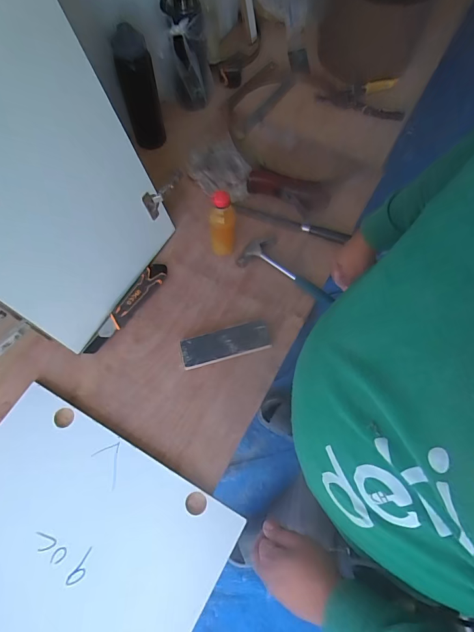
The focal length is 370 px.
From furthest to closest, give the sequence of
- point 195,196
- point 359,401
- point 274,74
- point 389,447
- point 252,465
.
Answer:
1. point 252,465
2. point 274,74
3. point 195,196
4. point 359,401
5. point 389,447

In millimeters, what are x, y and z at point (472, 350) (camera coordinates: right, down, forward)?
(122, 18, 190)

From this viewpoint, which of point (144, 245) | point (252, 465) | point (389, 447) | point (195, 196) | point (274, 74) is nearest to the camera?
point (389, 447)

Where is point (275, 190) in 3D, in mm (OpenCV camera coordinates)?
(91, -296, 865)

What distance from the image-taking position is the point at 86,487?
0.630 meters

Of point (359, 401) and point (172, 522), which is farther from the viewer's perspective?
point (172, 522)

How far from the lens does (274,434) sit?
128.7cm

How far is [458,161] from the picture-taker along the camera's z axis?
476 millimetres

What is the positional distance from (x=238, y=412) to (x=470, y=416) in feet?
1.795

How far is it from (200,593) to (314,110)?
1130 millimetres

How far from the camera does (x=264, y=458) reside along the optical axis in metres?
1.268

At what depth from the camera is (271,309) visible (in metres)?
0.772

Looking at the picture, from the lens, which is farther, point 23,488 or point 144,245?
point 144,245

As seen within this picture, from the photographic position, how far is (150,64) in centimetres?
85.7

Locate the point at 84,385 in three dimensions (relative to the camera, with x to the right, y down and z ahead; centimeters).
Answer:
(-29.9, 13.6, 71.9)

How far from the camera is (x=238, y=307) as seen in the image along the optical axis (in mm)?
774

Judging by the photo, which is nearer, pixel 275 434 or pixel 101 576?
pixel 101 576

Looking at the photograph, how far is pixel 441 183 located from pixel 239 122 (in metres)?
0.783

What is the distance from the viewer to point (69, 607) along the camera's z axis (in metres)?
0.568

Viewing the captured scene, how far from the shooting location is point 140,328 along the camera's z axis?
2.500 feet

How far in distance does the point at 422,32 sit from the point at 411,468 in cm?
120.5

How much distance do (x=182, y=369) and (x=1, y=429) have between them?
0.335 meters

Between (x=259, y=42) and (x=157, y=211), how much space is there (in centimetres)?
66.1
